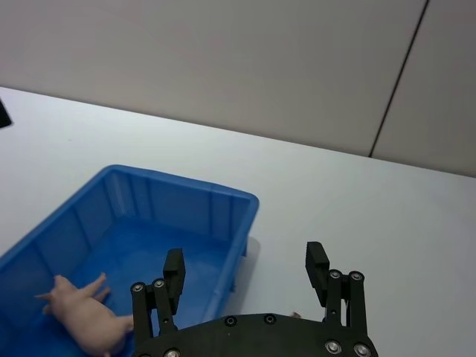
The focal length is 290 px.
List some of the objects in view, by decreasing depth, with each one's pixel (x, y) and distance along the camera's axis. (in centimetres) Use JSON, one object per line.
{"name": "blue plastic bin", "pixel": [123, 224], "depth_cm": 34.8}
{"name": "pink toy pig", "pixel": [96, 329], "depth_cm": 22.2}

